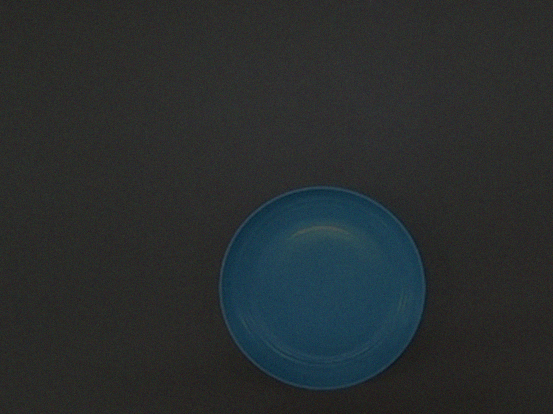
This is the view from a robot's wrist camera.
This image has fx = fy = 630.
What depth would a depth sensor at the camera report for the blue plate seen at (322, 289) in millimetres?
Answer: 611 mm
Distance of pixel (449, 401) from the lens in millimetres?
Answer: 603 mm
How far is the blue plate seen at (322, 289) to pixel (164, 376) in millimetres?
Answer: 182 mm
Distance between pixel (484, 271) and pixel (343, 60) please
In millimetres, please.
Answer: 251 mm
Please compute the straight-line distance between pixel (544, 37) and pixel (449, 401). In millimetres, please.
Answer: 374 mm
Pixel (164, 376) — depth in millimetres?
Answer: 634 mm
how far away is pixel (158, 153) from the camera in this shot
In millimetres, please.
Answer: 633 mm
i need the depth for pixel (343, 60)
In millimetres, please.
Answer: 613 mm
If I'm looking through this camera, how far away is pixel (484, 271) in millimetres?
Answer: 600 mm
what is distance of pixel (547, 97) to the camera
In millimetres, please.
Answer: 591 mm
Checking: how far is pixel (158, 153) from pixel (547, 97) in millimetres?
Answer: 386 mm
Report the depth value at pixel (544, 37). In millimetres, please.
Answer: 591 mm
